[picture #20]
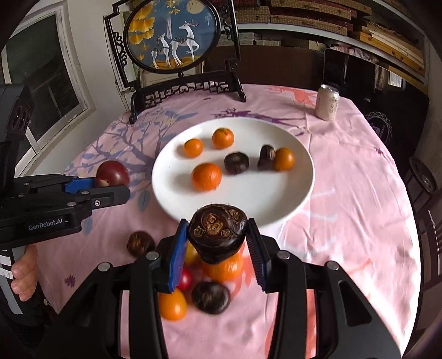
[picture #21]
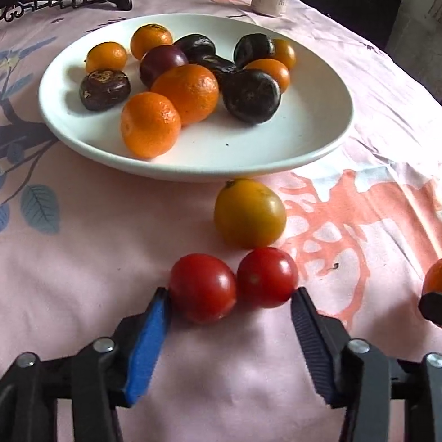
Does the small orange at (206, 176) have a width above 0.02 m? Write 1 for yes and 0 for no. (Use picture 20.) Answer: 1
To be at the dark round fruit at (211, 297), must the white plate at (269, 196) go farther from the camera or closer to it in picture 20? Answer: closer
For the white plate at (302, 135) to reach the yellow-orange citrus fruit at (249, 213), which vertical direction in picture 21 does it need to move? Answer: down
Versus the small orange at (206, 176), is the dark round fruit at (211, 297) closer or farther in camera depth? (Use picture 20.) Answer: closer
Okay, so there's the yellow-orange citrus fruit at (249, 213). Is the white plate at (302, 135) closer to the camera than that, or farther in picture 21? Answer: farther
